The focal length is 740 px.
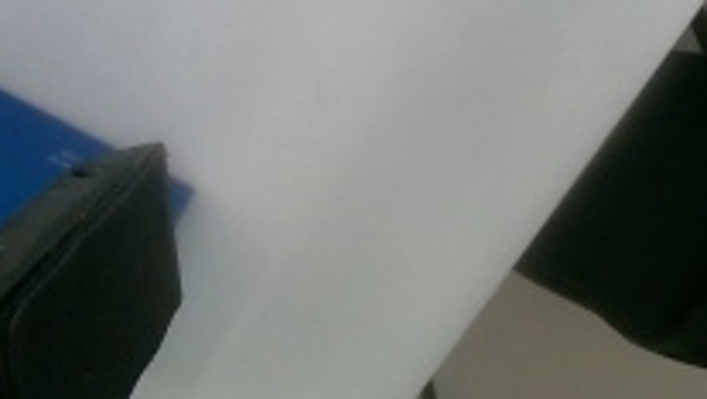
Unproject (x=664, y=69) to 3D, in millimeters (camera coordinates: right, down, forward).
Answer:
(197, -82, 451)

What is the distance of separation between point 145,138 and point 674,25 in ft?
0.749

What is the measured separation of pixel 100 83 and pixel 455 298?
0.181 metres

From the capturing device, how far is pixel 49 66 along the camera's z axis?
1.004 ft

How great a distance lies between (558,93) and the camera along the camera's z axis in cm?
31.0

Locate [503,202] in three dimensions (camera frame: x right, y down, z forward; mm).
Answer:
(67, 1, 327)

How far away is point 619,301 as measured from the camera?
1.573ft

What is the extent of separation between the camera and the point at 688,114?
1.423ft

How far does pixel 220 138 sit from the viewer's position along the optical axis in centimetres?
31.7

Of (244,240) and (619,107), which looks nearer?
(619,107)

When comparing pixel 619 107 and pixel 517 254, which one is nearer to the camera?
pixel 619 107

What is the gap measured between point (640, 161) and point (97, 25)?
31.6 centimetres

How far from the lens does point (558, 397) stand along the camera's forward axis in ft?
3.689

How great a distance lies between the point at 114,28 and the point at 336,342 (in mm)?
169

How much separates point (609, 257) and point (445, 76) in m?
0.221

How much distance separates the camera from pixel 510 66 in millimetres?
306

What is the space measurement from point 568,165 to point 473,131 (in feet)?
0.151

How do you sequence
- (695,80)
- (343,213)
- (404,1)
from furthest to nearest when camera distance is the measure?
(695,80) > (343,213) > (404,1)

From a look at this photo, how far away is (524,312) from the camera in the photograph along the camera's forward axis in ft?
3.499

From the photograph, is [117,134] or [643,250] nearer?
[117,134]

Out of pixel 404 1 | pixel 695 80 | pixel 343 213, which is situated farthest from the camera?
pixel 695 80

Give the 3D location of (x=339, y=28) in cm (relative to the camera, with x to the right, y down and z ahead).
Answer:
(-0.5, -7.0, 30.0)

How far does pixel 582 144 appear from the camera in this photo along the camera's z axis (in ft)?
1.043
